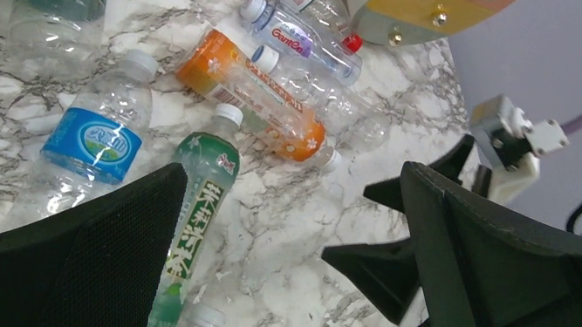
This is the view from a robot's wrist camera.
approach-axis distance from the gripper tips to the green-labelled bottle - 115 millimetres.
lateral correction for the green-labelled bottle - Left.
